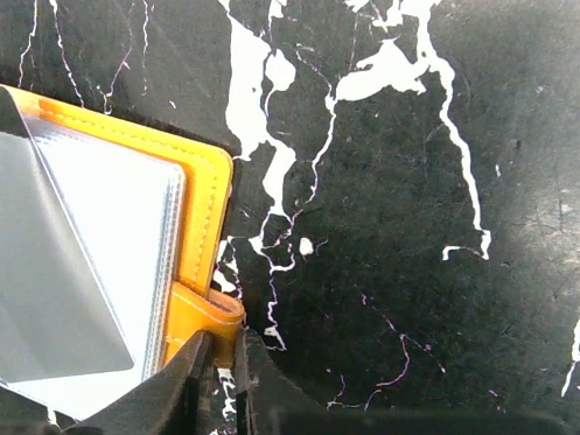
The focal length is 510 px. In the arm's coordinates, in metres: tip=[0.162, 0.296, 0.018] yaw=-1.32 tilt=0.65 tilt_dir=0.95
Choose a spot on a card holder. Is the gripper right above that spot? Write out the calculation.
Card holder: pixel (201, 310)
Going straight down, the gripper lands at: (221, 341)
Offset right in the picture ≈ -0.005 m
Offset up in the picture ≈ 0.010 m
Picture right, in the arm's axes = (cos(yaw), sin(yaw)) = (cos(-1.32), sin(-1.32)) = (0.248, -0.969)
Picture up, in the arm's axes = (-sin(yaw), cos(yaw)) = (0.969, 0.248)
Move = offset right × picture right + offset up × picture up = -0.005 × (0.248, -0.969) + 0.010 × (0.969, 0.248) = (0.008, 0.007) m
Goal = tip + move = (0.162, 0.296) + (0.008, 0.007) = (0.170, 0.303) m
Length of the move = √(0.008² + 0.007²) = 0.011 m
Lined up (within 0.02 m)? 0.011 < 0.02, so yes
